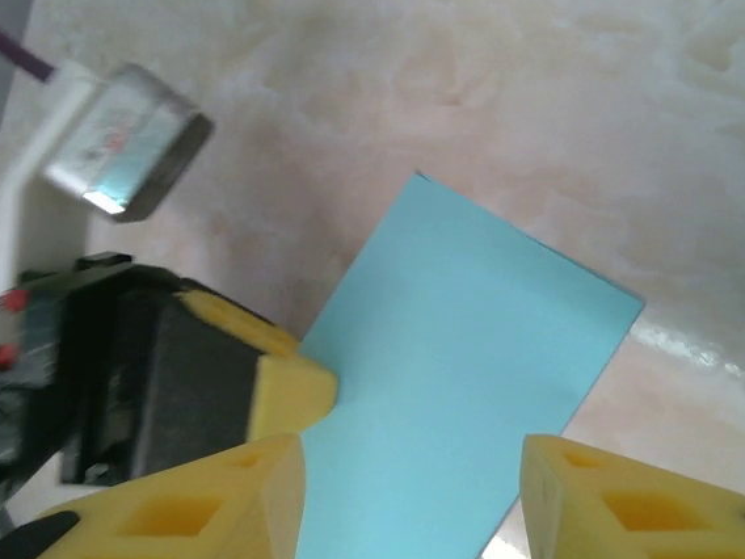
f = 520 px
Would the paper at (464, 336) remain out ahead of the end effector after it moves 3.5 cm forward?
Yes
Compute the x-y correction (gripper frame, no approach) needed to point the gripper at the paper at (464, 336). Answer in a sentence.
Aligning the claw with the paper at (464, 336) in gripper coordinates takes 1.8 cm right and 2.5 cm down.
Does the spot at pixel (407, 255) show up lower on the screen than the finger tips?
No.
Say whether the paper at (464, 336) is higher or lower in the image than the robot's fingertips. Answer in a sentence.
The paper at (464, 336) is higher in the image.
